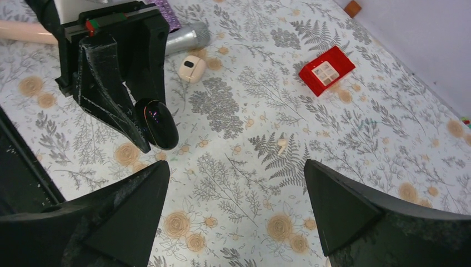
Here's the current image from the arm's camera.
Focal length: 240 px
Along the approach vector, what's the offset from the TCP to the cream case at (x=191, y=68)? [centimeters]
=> 31 cm.
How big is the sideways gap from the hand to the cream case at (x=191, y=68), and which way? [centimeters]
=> Left: 9 cm.
